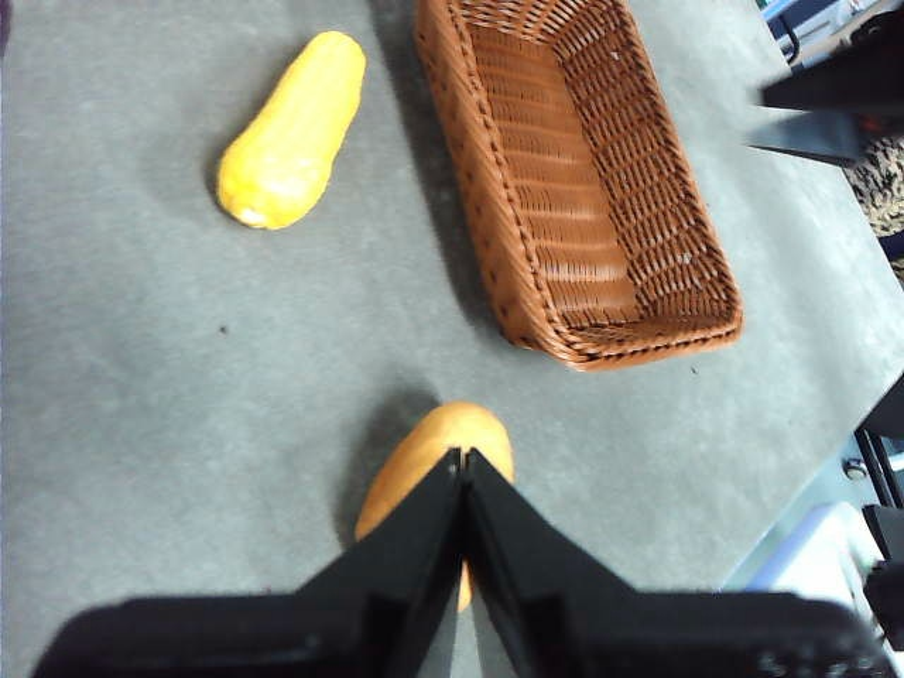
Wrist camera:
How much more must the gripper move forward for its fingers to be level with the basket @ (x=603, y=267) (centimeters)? ~31.7 centimeters.
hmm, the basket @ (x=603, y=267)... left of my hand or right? Right.
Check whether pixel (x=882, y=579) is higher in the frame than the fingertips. No.
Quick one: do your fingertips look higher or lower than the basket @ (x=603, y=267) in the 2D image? Lower.
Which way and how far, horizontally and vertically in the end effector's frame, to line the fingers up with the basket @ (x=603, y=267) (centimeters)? Right by 9.7 centimeters; down by 3.6 centimeters.
